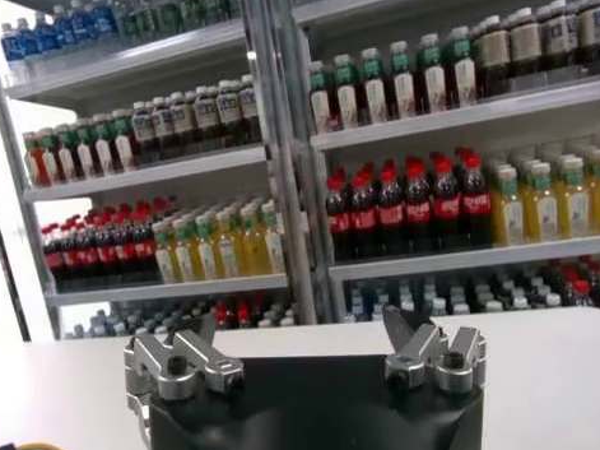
Input: Is the surface at (302, 237) or the surface at (514, 129) the nearer one? Reply in plain English.
Output: Looks like the surface at (302, 237).
Input: From the surface at (229, 55), how far is the surface at (302, 237)? [metres] Reply in plain English.
Output: About 0.64 meters.
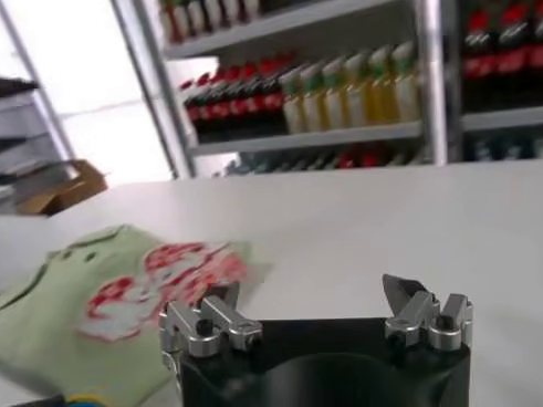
Input: Is the surface at (292, 223) or the surface at (59, 82) the nearer one? Reply in plain English.
Output: Looks like the surface at (292, 223).
Input: From the surface at (523, 257), how far is the surface at (428, 247)? [metres] Reply in plain English.
Output: About 0.10 meters.
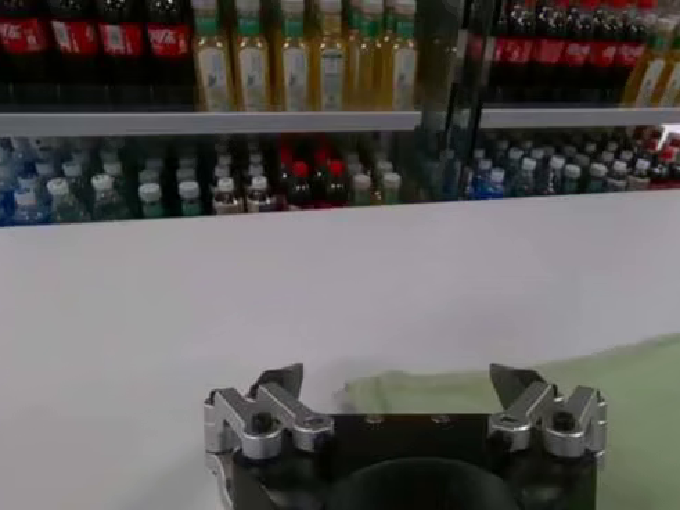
Input: Is the surface at (471, 294) or the surface at (279, 90) the nearer one? Reply in plain English.
Output: Looks like the surface at (471, 294).
Input: From the surface at (515, 88), how far is the surface at (294, 265)? [metres] Reply in plain English.
Output: About 0.84 meters.
